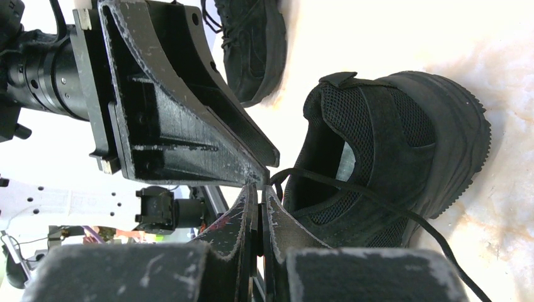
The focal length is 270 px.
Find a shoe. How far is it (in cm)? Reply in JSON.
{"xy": [252, 27], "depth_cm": 37.9}
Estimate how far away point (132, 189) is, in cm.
49.8
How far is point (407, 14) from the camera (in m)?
0.241
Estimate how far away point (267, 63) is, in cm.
38.4
